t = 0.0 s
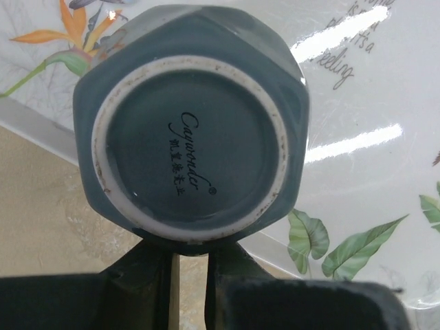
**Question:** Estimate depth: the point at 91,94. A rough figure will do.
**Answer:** 0.07m

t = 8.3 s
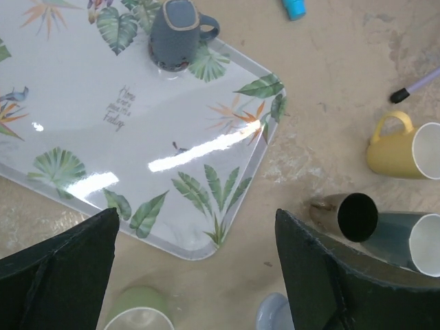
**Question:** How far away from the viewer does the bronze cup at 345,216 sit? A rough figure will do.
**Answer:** 0.45m

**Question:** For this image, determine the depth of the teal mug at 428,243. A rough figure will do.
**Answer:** 0.43m

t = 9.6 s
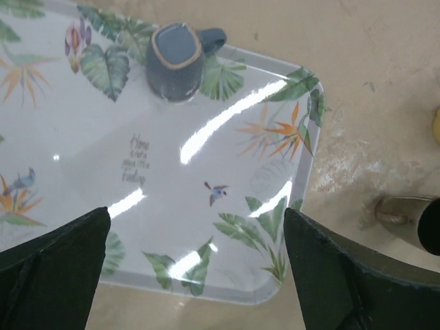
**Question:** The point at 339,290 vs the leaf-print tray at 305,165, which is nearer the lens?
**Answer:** The point at 339,290

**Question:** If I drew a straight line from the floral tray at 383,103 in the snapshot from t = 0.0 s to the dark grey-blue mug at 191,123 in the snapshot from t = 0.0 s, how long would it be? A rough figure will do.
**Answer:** 0.15m

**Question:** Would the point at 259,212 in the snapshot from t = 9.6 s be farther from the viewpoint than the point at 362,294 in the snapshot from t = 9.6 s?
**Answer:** Yes

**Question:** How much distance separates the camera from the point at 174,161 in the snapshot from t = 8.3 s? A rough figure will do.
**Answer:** 0.42m

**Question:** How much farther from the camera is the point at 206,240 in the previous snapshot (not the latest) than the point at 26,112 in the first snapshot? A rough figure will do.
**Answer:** 0.26m

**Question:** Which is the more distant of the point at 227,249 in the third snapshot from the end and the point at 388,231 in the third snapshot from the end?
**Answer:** The point at 388,231 in the third snapshot from the end

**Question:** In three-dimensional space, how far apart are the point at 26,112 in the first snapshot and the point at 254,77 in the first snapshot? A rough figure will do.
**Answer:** 0.16m

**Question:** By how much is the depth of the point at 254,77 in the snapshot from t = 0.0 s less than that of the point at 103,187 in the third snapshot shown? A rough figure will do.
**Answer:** 0.28m

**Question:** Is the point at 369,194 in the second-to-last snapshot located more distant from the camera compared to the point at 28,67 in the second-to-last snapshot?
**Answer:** Yes

